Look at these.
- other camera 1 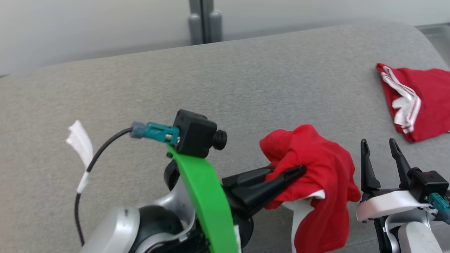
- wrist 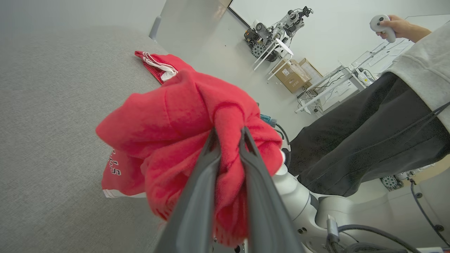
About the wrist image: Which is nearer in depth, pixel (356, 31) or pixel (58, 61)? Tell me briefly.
Closer: pixel (58, 61)
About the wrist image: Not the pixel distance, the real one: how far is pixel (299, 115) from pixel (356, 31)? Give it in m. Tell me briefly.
About 1.97 m apart.
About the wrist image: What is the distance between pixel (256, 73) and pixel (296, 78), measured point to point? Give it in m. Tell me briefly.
0.75 m
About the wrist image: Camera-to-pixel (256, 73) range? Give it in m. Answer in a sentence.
The depth is 2.41 m.
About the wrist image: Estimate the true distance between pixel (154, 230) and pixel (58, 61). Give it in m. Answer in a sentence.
It's about 0.39 m.
